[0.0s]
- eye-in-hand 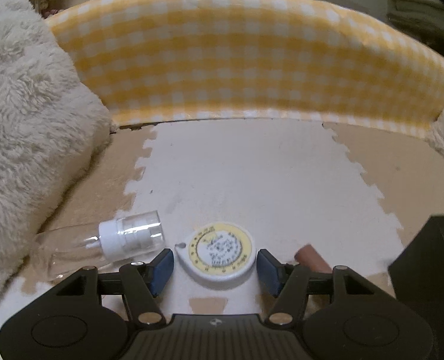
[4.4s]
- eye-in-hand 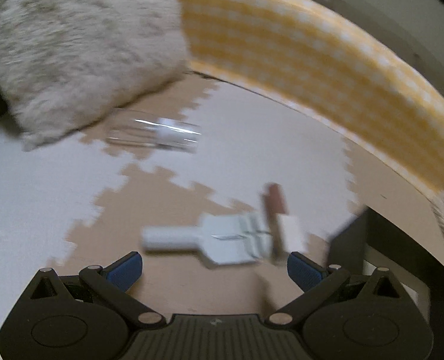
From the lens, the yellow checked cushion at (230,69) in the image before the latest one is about 300 mm away.
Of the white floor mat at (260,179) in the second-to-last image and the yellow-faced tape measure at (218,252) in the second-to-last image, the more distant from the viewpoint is the white floor mat.
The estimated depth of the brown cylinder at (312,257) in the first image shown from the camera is 135 mm.
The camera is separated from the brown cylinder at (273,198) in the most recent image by 223 mm.
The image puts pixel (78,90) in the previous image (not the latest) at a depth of 228 mm.
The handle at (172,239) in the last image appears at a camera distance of 167 mm.
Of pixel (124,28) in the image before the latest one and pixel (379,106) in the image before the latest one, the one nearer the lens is pixel (124,28) in the image before the latest one.
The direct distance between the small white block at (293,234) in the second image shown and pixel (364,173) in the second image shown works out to 262 mm.
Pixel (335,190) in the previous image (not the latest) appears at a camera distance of 221 mm.
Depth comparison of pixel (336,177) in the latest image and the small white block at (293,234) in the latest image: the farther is pixel (336,177) in the latest image.
